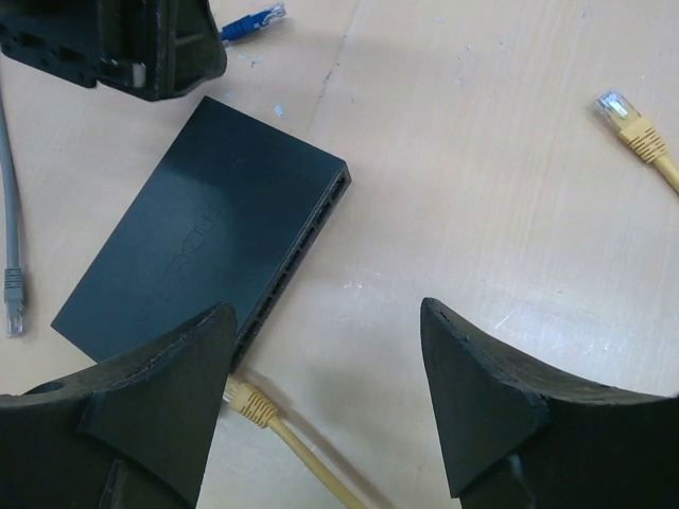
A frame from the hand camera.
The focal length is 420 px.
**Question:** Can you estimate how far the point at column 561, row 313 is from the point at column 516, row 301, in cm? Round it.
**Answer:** 2cm

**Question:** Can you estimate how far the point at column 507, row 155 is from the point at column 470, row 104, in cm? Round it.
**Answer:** 4cm

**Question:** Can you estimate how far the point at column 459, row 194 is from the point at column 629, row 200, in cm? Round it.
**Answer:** 8cm

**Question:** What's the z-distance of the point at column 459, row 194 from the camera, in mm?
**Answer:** 230mm

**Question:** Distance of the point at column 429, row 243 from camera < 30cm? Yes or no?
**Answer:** yes

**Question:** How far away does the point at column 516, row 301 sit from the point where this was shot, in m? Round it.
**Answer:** 0.21m

